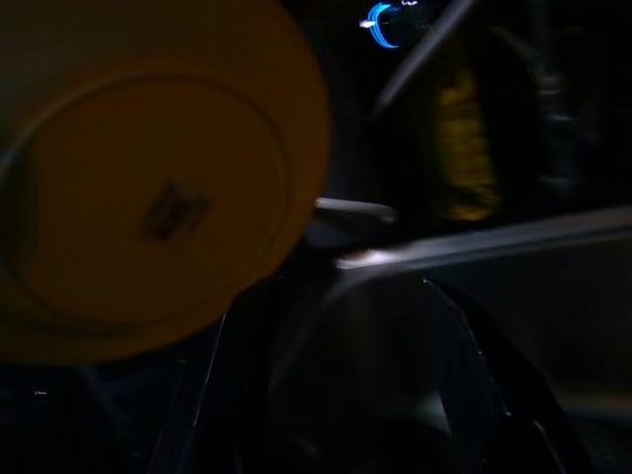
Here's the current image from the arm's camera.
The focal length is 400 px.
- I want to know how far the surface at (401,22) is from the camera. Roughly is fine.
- 38 cm or so.
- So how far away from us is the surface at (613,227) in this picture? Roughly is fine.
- The camera is 34 cm from the surface at (613,227).
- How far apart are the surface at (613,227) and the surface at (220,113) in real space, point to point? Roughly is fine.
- roughly 35 cm
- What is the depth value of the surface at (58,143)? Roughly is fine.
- Roughly 15 cm.
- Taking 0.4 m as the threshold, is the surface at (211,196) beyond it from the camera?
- No.
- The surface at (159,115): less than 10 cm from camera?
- No.
